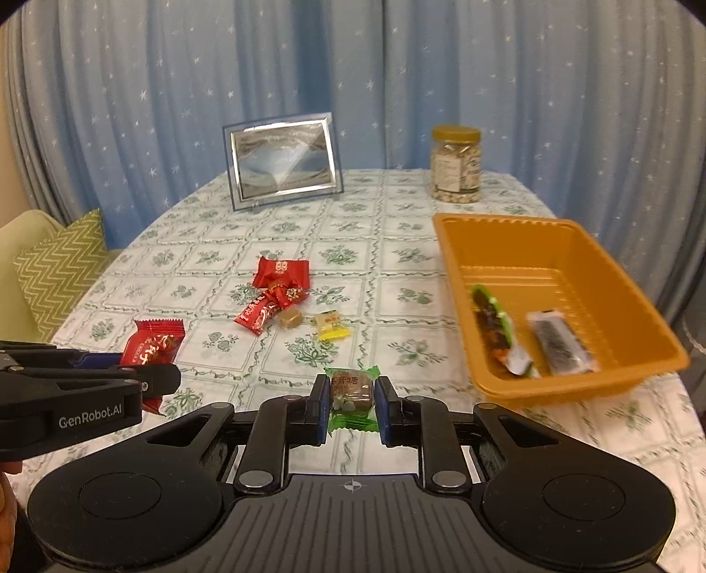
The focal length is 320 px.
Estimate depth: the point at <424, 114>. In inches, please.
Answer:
29.9 in
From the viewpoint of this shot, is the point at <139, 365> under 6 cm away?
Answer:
No
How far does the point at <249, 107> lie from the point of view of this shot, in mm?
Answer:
756 mm
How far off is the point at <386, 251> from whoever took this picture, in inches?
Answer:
17.7 in
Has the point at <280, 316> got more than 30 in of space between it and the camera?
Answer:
No
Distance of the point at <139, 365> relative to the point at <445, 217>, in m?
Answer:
0.358 m
